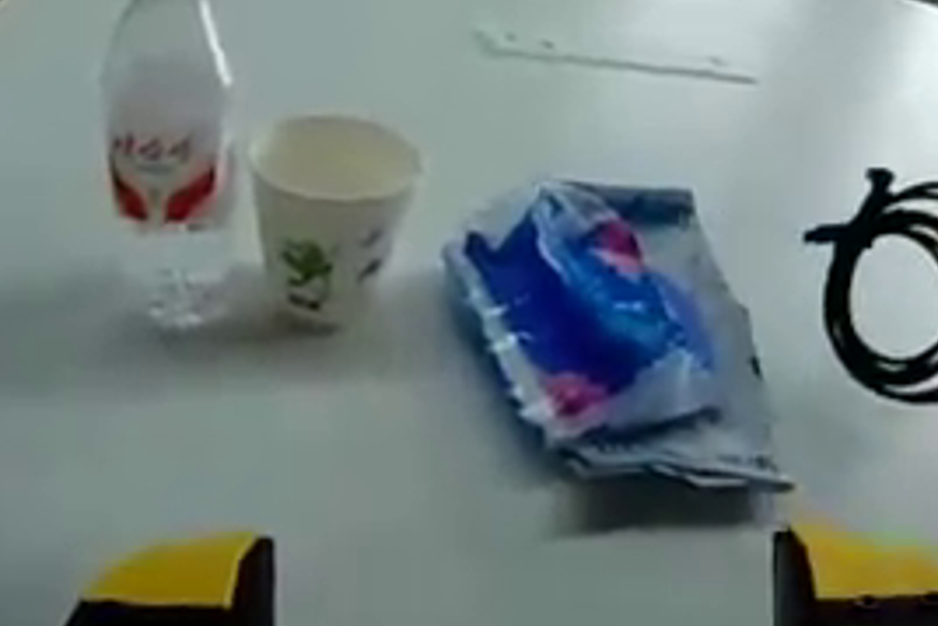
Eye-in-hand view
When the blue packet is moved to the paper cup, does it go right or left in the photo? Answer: Left.
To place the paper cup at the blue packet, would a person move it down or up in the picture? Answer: Down.
